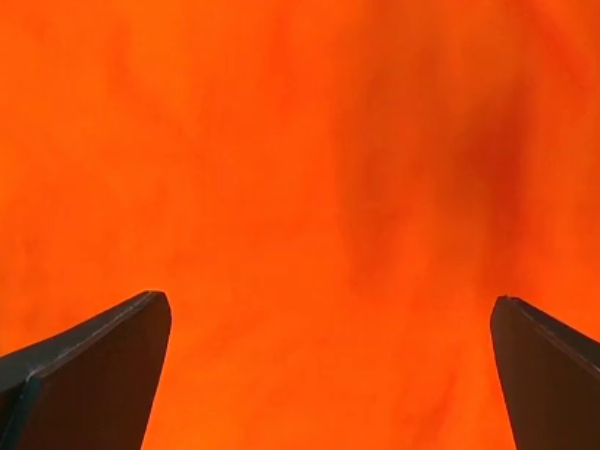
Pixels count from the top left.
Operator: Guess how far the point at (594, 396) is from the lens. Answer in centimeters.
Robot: Somewhere near 8.7 centimeters.
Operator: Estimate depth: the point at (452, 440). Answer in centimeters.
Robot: It's roughly 26.0 centimeters from the lens.
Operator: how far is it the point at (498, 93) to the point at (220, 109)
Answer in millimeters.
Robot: It comes to 132 millimeters.
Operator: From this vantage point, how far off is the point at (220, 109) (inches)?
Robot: 11.3 inches, roughly.
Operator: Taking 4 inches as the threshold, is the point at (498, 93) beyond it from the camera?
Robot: yes
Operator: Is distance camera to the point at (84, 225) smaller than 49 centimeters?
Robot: yes
